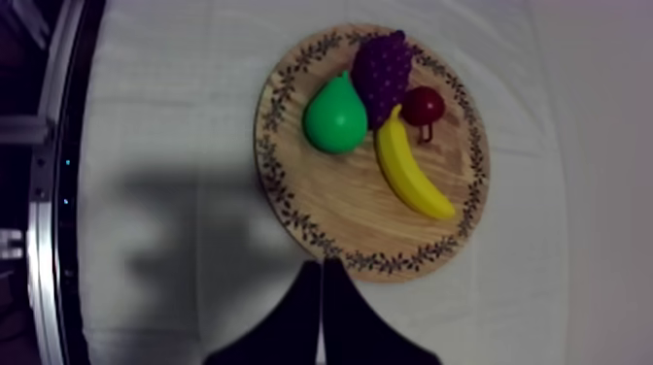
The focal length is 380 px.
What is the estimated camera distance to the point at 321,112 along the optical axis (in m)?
0.364

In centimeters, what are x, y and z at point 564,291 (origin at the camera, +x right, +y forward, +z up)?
(37.9, 53.0, -18.0)

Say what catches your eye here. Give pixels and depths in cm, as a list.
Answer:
- grapes (384,69): 39.2 cm
- board (340,209): 39.8 cm
- banana (408,169): 39.7 cm
- pear (335,117): 36.2 cm
- small red fruit (425,106): 41.9 cm

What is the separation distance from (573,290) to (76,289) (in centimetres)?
70.3

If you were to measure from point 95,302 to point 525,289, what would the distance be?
54.8 cm

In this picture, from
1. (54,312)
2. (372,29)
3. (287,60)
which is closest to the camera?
(54,312)

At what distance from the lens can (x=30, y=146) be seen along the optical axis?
275 millimetres

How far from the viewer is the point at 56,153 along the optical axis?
0.297m

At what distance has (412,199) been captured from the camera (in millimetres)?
406

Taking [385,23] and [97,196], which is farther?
[385,23]

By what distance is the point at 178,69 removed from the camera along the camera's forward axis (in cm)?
35.2

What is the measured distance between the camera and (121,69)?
32.9cm

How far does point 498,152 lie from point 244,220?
0.356m

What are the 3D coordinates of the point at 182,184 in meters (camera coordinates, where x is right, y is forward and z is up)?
(-0.149, 0.343, -0.001)

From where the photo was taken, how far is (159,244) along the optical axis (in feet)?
1.077

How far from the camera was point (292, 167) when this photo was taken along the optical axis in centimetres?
38.1

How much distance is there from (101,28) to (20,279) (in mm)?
272

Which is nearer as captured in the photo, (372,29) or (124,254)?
(124,254)
